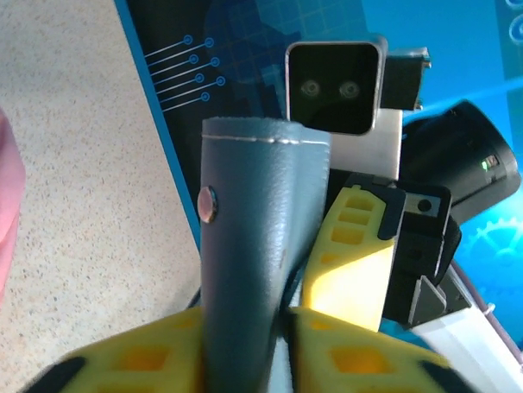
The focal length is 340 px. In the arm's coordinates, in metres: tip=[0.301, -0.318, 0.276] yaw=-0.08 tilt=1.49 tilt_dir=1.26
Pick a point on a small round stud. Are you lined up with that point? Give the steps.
Small round stud: pixel (207, 203)
Spot straight below the gripper: left of the image
Offset right in the image ≈ -0.044 m, ignoring height (the point only appears right of the landing spot because of the viewpoint)
Offset up in the image ≈ 0.000 m
Image right, in the arm's axes = (cos(yaw), sin(yaw)) = (cos(-0.08), sin(-0.08)) = (0.997, -0.080)
Image up, in the arm's axes = (-sin(yaw), cos(yaw)) = (0.080, 0.997)
Move = offset right · image right + offset up · image up = -0.044 · (0.997, -0.080) + 0.000 · (0.080, 0.997) = (-0.044, 0.004) m
New position = tip + move = (0.301, -0.318) + (-0.044, 0.004) = (0.257, -0.314) m
Distance to move = √((-0.044)² + 0.004²) = 0.044 m
Lined up (within 0.02 m)? 0.044 ≥ 0.02, so no
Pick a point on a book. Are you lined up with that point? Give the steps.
Book: pixel (255, 235)
Spot straight below the gripper: left of the image
Offset right in the image ≈ -0.037 m, ignoring height (the point only appears right of the landing spot because of the viewpoint)
Offset up in the image ≈ -0.004 m
Image right, in the arm's axes = (cos(yaw), sin(yaw)) = (cos(-0.08), sin(-0.08)) = (0.997, -0.080)
Image up, in the arm's axes = (-sin(yaw), cos(yaw)) = (0.080, 0.997)
Move = offset right · image right + offset up · image up = -0.037 · (0.997, -0.080) + (-0.004) · (0.080, 0.997) = (-0.037, -0.001) m
New position = tip + move = (0.301, -0.318) + (-0.037, -0.001) = (0.264, -0.319) m
Distance to move = √((-0.037)² + (-0.001)²) = 0.037 m
Lined up (within 0.02 m)? 0.037 ≥ 0.02, so no
